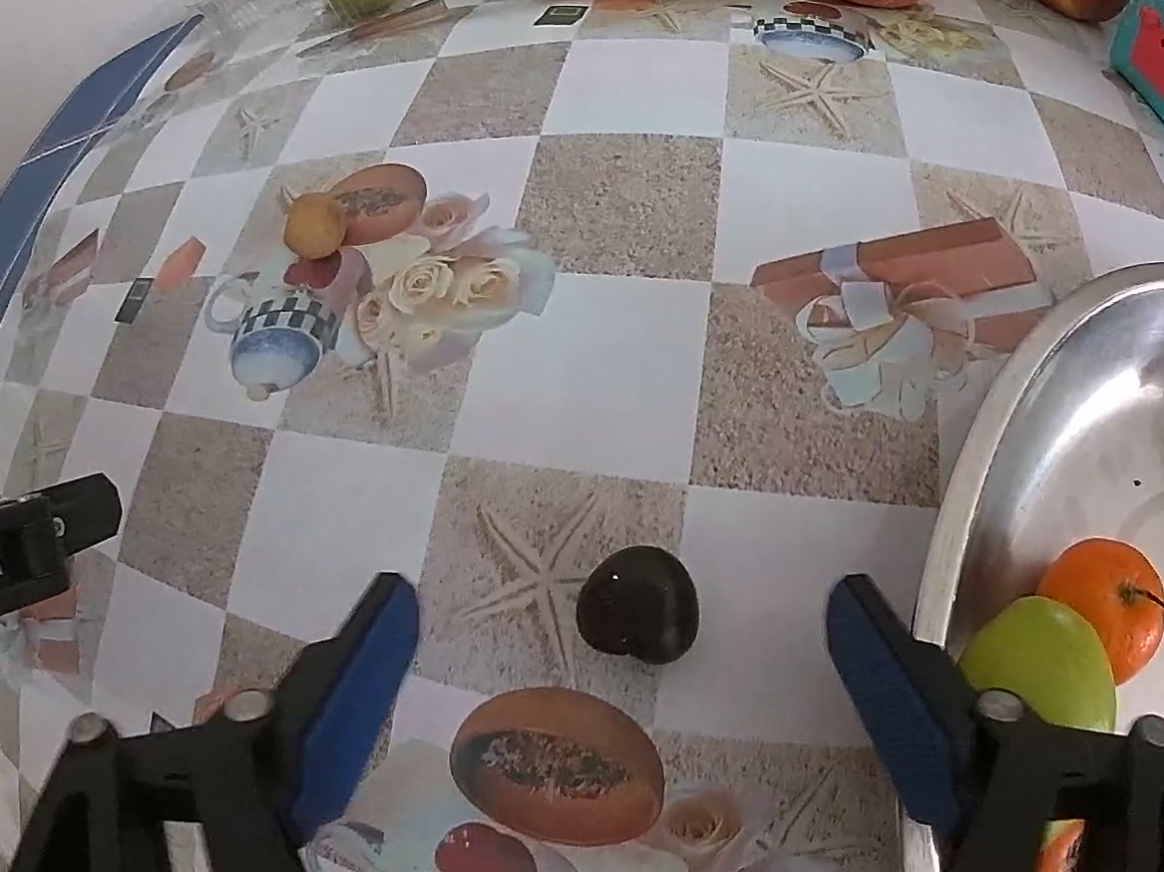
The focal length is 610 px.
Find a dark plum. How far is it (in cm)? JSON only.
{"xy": [636, 604], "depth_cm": 12.5}
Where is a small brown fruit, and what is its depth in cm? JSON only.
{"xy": [312, 223], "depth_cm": 18.7}
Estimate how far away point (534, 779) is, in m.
0.129
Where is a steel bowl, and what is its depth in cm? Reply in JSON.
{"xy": [1119, 331], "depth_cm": 12.6}
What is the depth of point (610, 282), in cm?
17.9
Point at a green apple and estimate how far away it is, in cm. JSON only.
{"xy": [1038, 666], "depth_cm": 8.5}
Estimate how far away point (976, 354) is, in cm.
15.4
